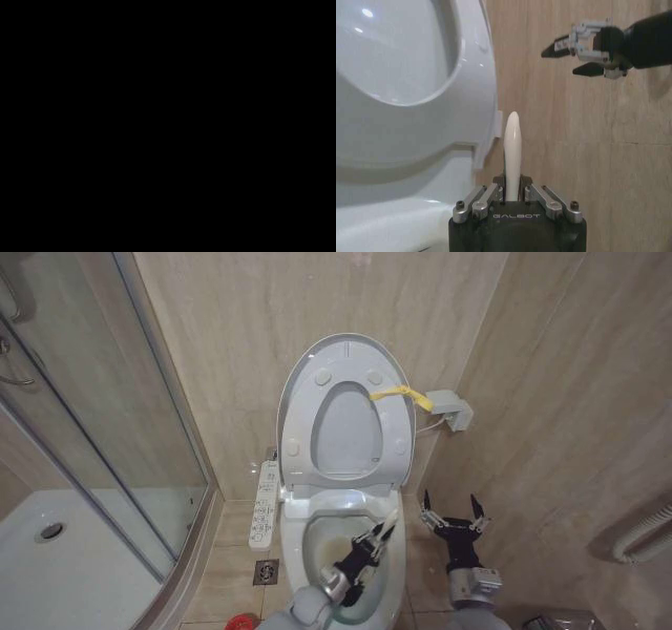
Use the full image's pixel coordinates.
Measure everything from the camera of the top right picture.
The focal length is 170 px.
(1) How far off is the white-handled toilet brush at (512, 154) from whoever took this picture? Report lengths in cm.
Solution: That's 17.5 cm.
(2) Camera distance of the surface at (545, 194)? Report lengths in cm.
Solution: I'd estimate 13.2 cm.
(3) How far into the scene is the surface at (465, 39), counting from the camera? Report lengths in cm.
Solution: I'd estimate 31.6 cm.
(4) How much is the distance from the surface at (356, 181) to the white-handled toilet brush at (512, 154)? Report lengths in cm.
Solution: roughly 21.0 cm
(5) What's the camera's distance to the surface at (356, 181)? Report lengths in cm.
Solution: Roughly 21.9 cm from the viewpoint.
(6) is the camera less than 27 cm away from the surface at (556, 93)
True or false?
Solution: false
